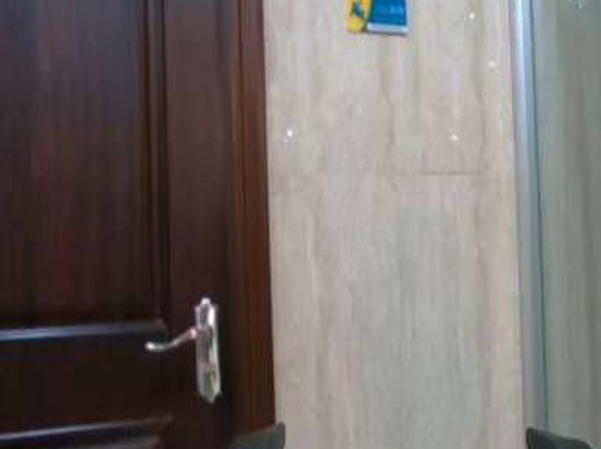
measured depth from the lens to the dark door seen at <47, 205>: 1012 millimetres.
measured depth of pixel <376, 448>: 925 millimetres.
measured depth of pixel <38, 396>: 982 millimetres.
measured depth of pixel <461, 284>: 966 millimetres.
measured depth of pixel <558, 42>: 954 millimetres.
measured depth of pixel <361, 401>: 930 millimetres.
